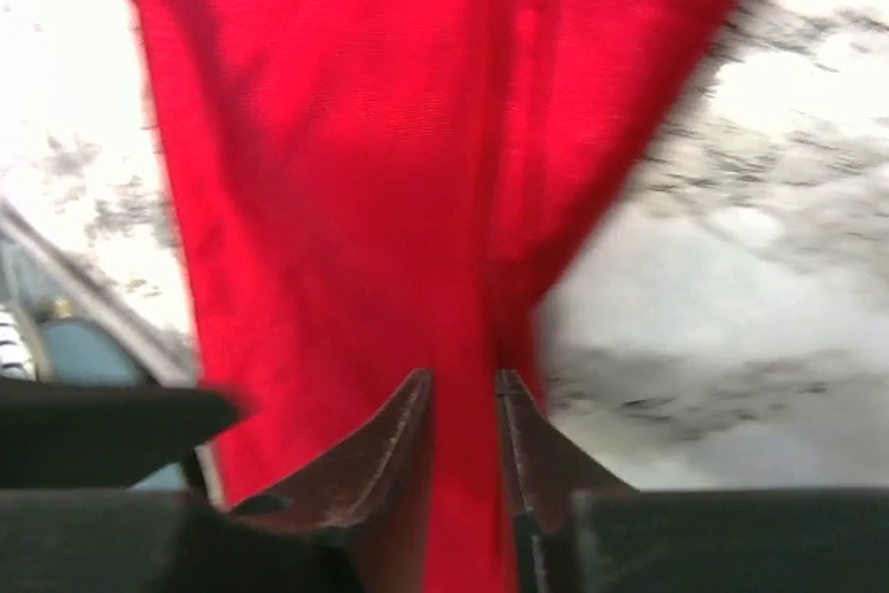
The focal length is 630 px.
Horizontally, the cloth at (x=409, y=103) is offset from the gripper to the left.
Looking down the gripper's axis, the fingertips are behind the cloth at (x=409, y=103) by 5.9 centimeters.
